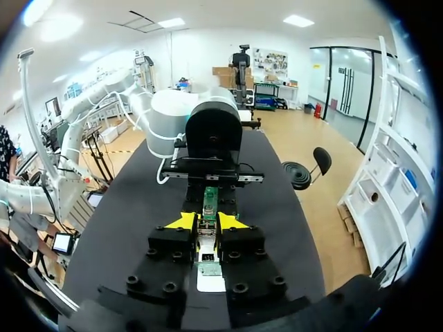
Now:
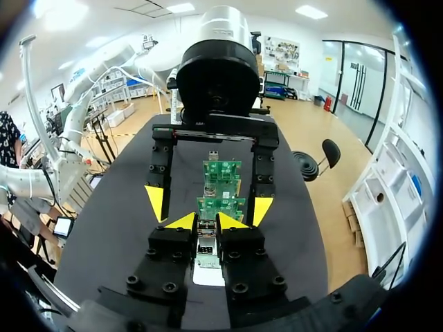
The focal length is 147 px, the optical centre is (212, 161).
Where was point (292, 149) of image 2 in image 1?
[283, 160]
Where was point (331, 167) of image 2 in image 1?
[323, 173]
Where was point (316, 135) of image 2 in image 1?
[307, 144]
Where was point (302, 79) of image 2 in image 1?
[291, 88]
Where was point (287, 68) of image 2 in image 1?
[276, 79]
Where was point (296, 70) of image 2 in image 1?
[285, 80]
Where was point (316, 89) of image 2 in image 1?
[306, 97]
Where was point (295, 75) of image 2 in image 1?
[284, 85]
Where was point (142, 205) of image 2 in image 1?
[143, 221]
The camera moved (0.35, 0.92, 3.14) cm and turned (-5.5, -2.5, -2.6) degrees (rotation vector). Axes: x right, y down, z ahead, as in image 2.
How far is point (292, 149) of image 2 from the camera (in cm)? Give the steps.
In image 1: (283, 160)
Lens distortion: too large to triangulate
Estimated depth ≈ 172.0 cm
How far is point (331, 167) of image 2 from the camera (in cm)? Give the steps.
In image 1: (323, 173)
Lens distortion: too large to triangulate
Estimated depth ≈ 79.4 cm
